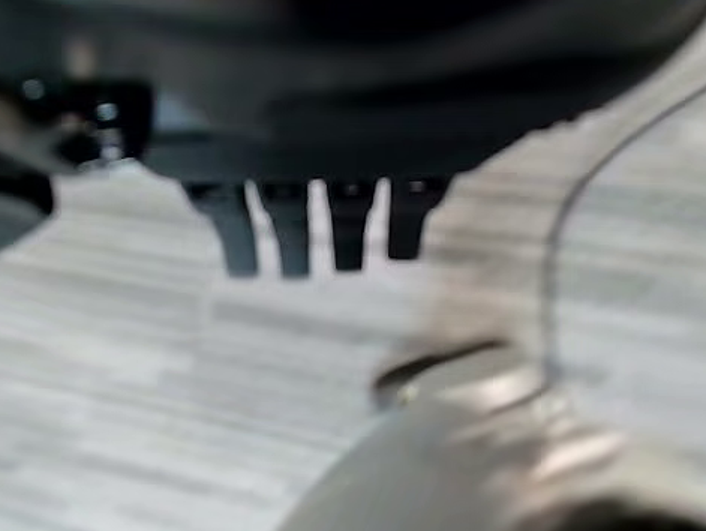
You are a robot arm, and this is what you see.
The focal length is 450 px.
point column 480, row 335 z distance from camera: 22.7 inches.
camera proximity point column 74, row 519 vs point column 486, row 269: Point column 486, row 269.
point column 197, row 311 camera depth: 25.5 inches.
camera depth of point column 363, row 423: 24.0 inches.
point column 95, row 500 camera distance: 27.0 inches.
